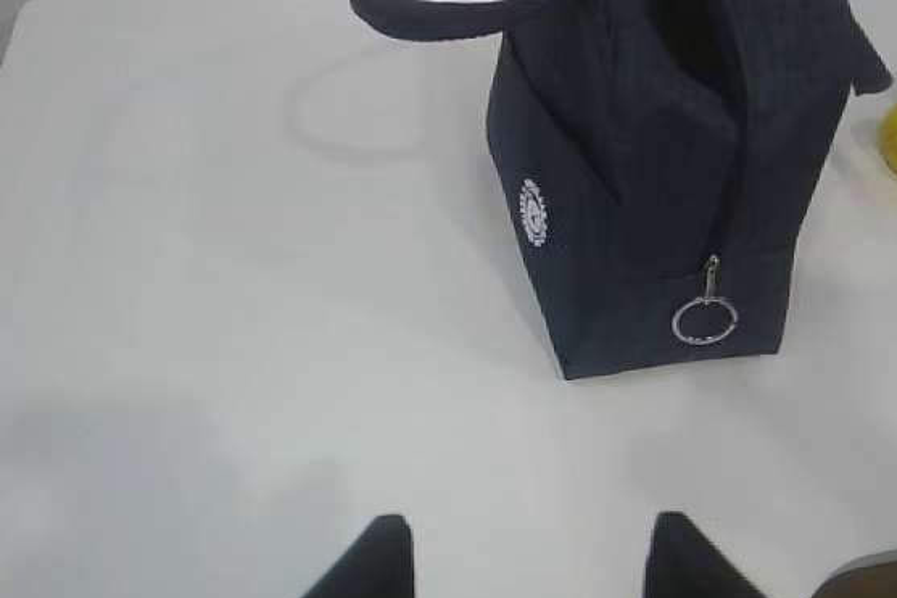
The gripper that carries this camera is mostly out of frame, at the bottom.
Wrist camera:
- Give the horizontal offset in the image from the fingertips to the bag at 661,129. A rough figure will do.
- 52 mm right
- How far should I advance the hand so its fingertips are level with the bag at 661,129? A rough figure will do.
- ~216 mm
